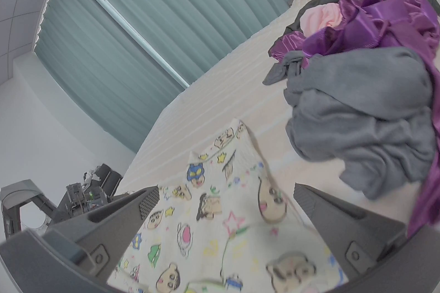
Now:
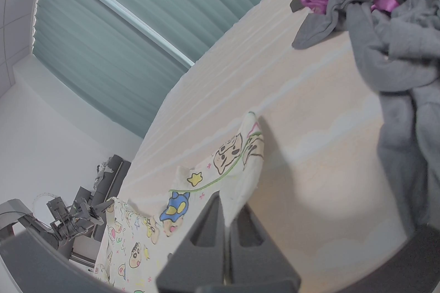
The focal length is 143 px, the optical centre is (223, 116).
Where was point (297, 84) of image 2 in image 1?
[261, 104]
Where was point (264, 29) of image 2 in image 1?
[250, 67]
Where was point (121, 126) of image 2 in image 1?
[112, 137]
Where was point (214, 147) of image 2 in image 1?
[214, 138]
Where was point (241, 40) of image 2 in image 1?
[233, 72]
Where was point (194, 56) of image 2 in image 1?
[190, 78]
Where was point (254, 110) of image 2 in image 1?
[238, 117]
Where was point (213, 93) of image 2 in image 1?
[212, 109]
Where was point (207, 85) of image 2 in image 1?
[207, 103]
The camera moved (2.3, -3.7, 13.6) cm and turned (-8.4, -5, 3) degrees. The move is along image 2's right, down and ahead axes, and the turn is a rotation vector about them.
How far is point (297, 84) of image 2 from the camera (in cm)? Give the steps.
In image 1: (261, 104)
Lens distortion: too large to triangulate
Depth by eye ≈ 13.3 cm
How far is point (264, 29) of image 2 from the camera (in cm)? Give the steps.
In image 1: (250, 67)
Lens distortion: too large to triangulate
Depth by eye ≈ 31.0 cm
